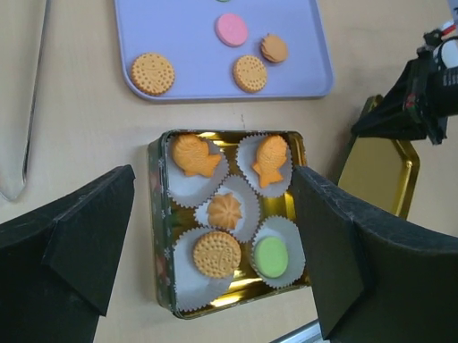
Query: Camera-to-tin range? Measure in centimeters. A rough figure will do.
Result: 34
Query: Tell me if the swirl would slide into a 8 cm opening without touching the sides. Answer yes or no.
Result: Yes
